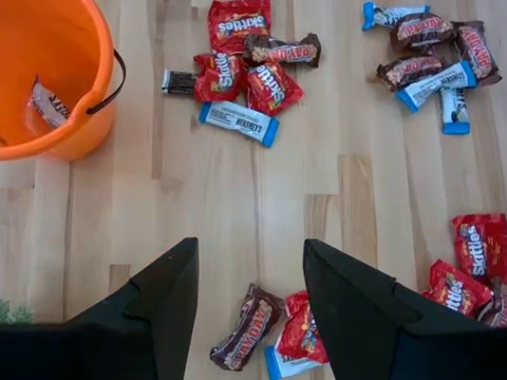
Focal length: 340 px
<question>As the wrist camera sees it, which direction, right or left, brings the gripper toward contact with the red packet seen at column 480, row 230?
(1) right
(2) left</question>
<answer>(1) right</answer>
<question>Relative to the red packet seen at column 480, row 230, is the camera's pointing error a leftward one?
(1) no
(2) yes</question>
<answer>(2) yes</answer>
